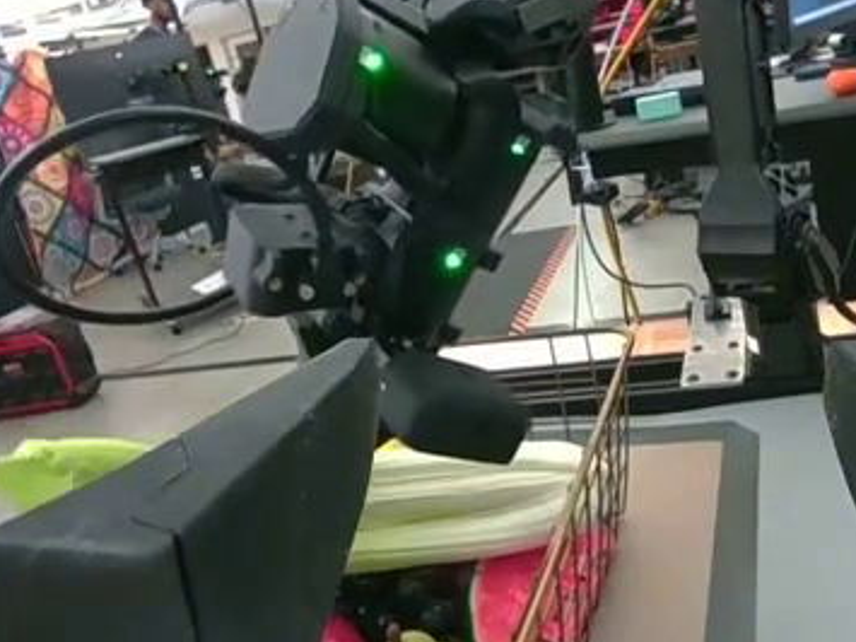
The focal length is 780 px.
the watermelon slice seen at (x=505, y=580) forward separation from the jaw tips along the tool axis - 0.230 metres
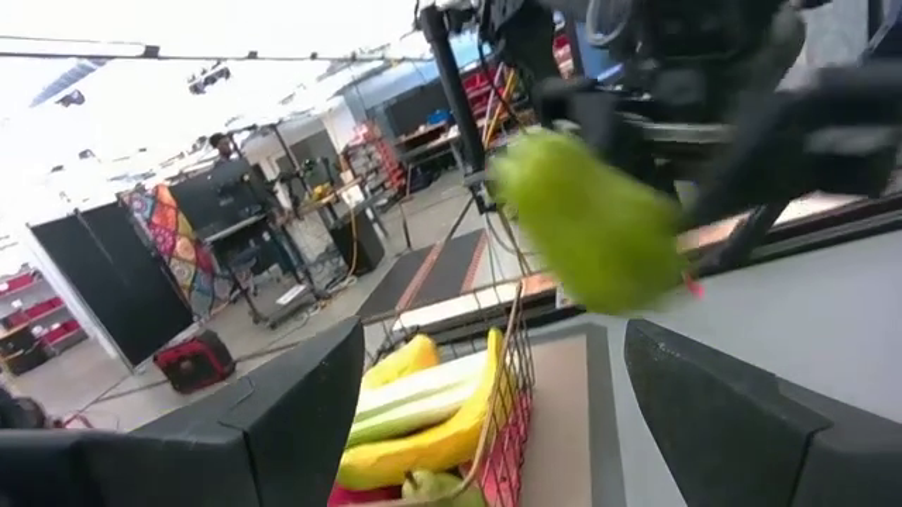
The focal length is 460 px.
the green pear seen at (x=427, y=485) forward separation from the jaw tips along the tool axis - 0.151 metres
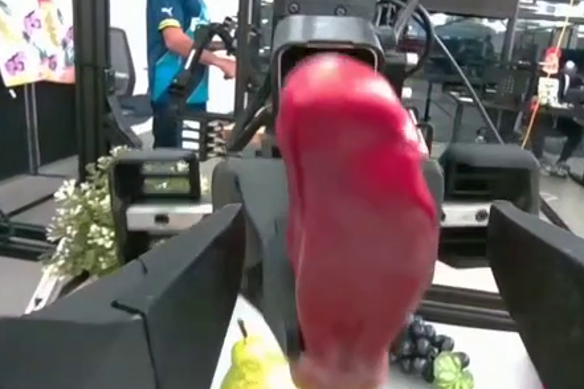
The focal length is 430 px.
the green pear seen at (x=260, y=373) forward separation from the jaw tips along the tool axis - 0.191 metres
